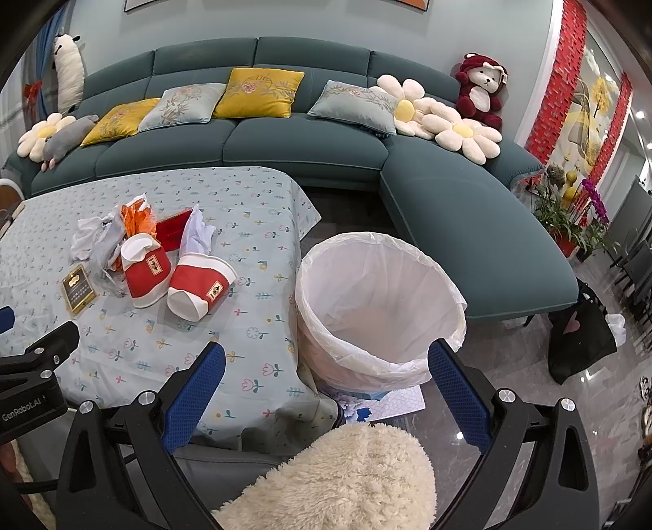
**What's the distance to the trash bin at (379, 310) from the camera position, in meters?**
0.514 m

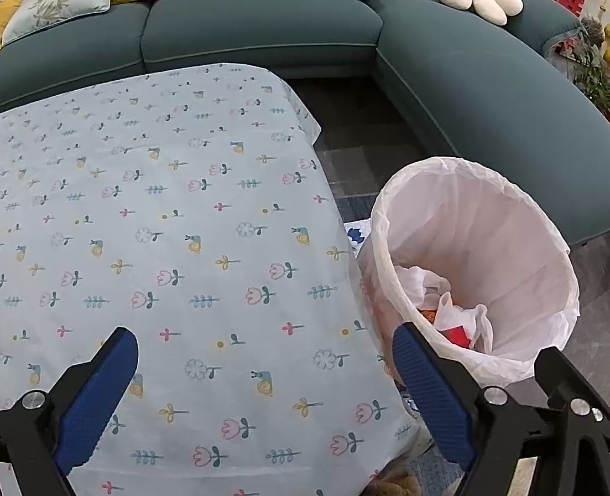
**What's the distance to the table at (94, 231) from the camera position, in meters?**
0.287 m

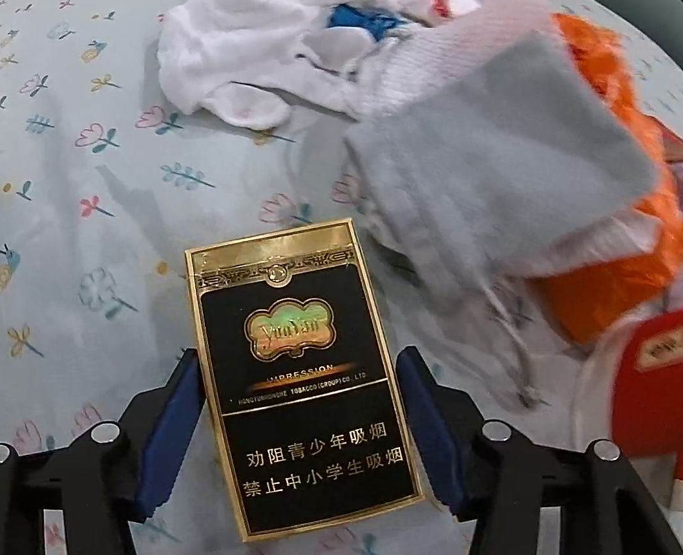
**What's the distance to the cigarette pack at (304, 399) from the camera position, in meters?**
0.108 m

